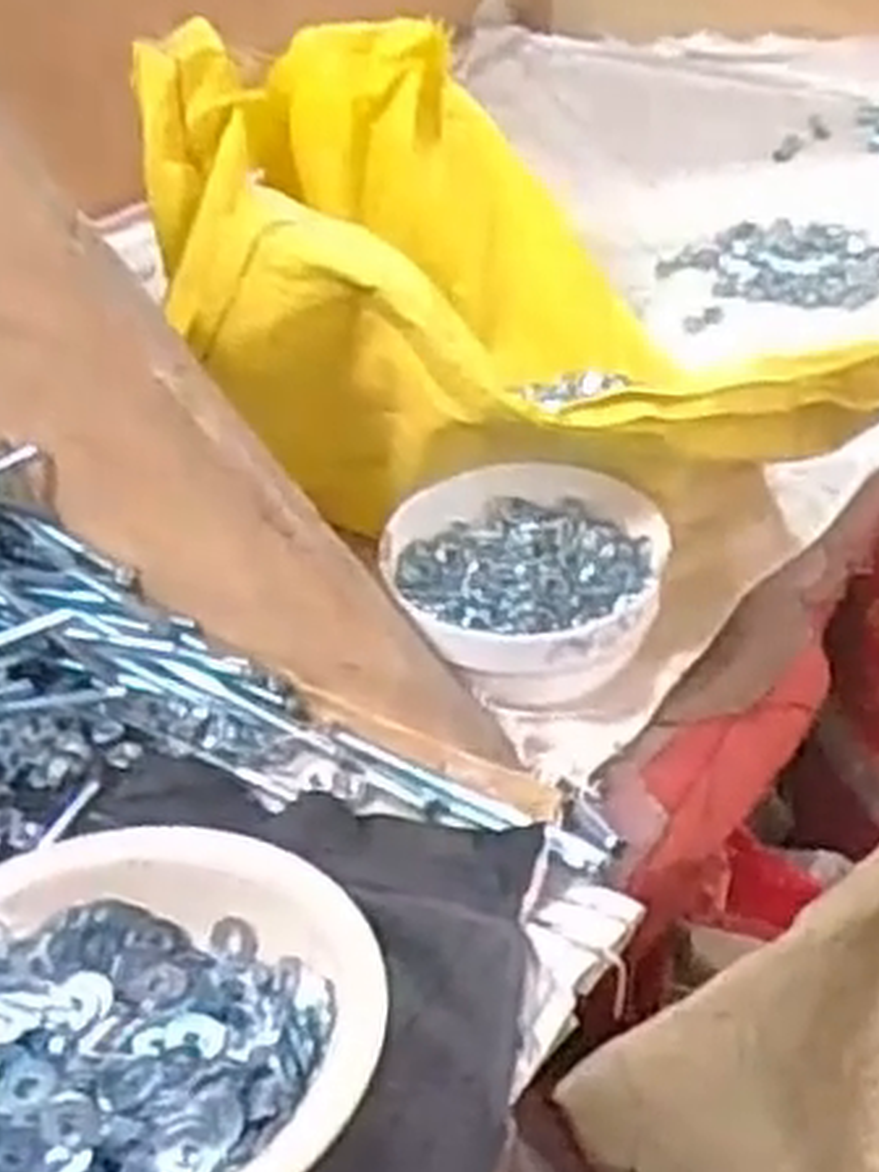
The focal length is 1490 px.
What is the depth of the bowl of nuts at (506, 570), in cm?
69.8
